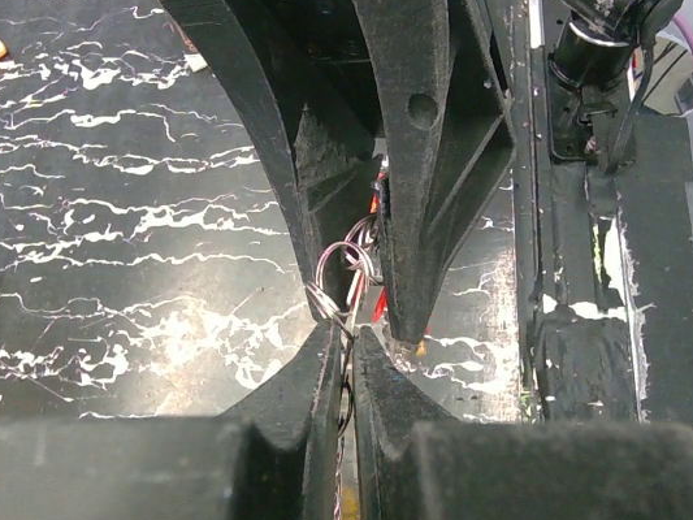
From where the picture was taken, pixel column 537, row 68 is about 47.4 cm away.
From where the picture was taken, pixel column 479, row 376 is about 37.8 cm away.
From where the picture was taken, pixel column 177, row 402 is about 39.4 cm away.
